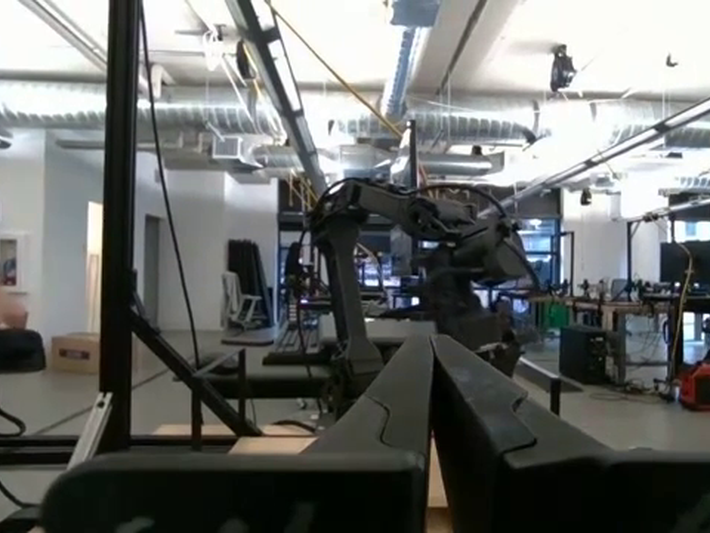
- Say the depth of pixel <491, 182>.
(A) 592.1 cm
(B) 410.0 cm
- A
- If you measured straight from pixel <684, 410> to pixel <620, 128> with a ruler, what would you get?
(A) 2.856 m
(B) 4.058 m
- A
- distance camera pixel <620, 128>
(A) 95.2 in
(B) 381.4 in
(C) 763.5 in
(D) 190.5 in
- D
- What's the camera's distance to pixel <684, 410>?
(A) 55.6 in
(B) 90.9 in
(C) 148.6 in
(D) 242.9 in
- C
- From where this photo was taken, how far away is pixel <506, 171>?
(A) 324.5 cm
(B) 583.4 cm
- B
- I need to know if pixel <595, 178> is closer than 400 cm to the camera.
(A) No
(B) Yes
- A
